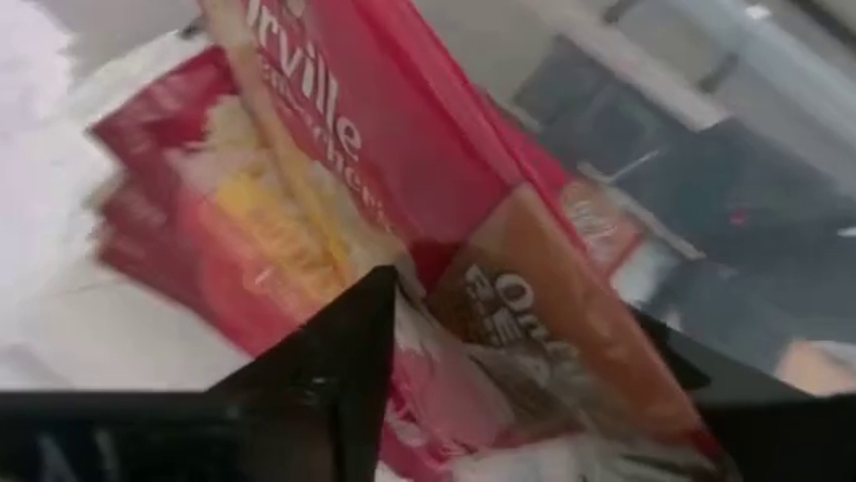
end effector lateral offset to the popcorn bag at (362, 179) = 2.0 cm left.
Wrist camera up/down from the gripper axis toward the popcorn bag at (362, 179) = Up.
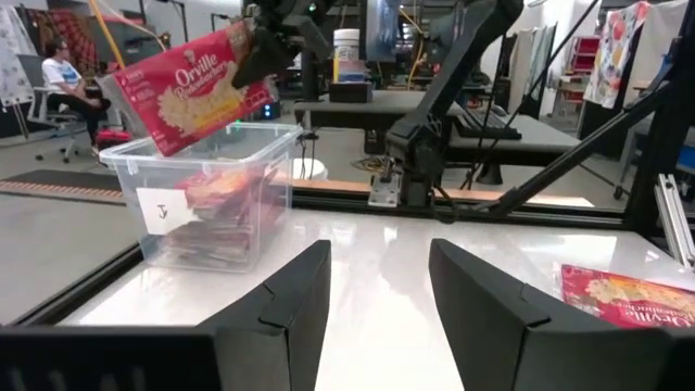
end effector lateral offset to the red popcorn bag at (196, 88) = 18.7 cm left.
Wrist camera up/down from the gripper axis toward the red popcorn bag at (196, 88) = Up.
